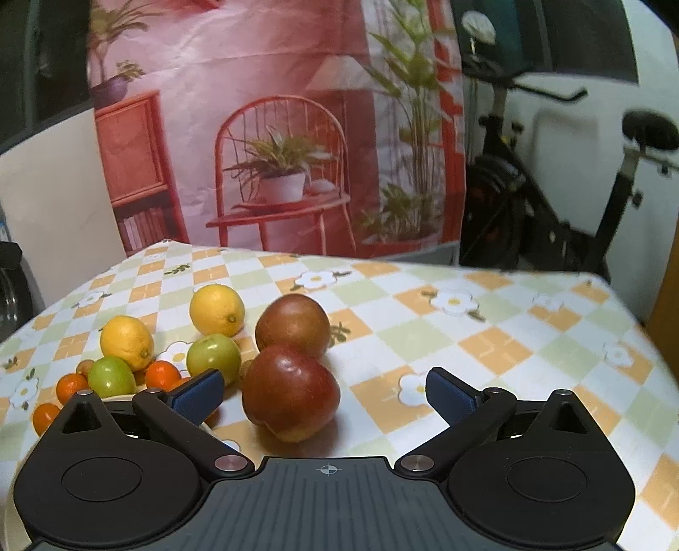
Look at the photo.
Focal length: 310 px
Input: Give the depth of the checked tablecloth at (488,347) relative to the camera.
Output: Roughly 26.2 cm.
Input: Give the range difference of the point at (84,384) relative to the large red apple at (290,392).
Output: 5.8 cm farther.
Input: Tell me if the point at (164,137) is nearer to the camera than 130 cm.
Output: Yes.
